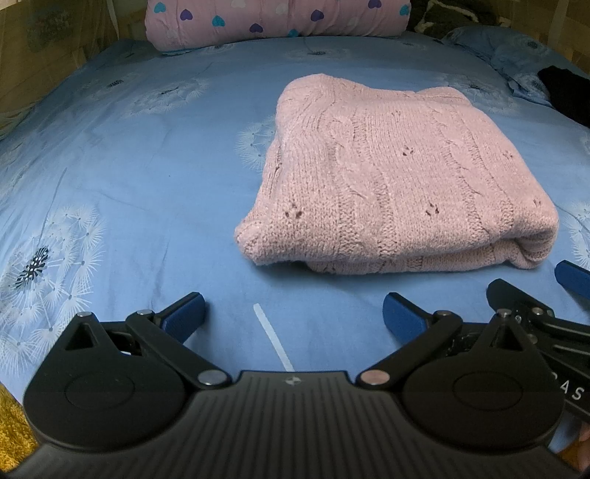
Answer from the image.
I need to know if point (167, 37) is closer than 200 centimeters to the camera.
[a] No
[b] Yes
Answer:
[b] Yes
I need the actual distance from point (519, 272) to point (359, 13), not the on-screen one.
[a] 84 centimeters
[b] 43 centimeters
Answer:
[a] 84 centimeters
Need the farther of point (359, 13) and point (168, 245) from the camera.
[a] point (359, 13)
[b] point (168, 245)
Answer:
[a] point (359, 13)
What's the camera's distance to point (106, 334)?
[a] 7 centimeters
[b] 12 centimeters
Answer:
[a] 7 centimeters
